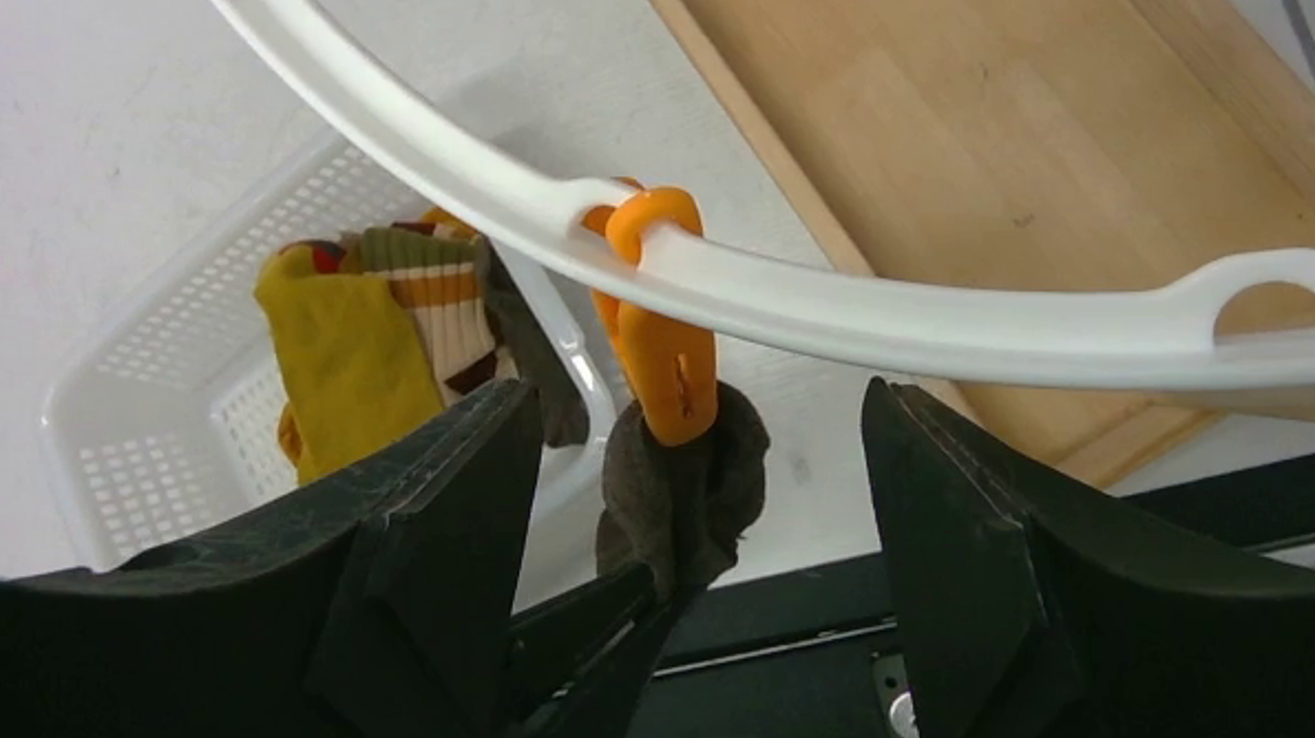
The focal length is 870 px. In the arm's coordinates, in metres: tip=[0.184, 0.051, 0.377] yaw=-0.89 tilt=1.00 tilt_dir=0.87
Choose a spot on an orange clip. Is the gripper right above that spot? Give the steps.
Orange clip: at (666, 354)
Going straight down, the gripper lands at: (875, 376)
Offset right in the picture ≈ -0.007 m
Offset up in the picture ≈ 0.006 m
Picture right, in the arm's axes = (cos(yaw), sin(yaw)) = (cos(-0.89), sin(-0.89)) = (0.629, -0.777)
Picture up, in the arm's axes = (-sin(yaw), cos(yaw)) = (0.777, 0.629)
Move = offset right * picture right + offset up * picture up = -0.007 * (0.629, -0.777) + 0.006 * (0.777, 0.629) = (0.000, 0.009) m
Goal = tip + move = (0.184, 0.051) + (0.000, 0.009) = (0.184, 0.060) m
Length of the move = sqrt(0.000^2 + 0.009^2) = 0.009 m
Lined up (within 0.02 m)? 0.009 < 0.02, so yes
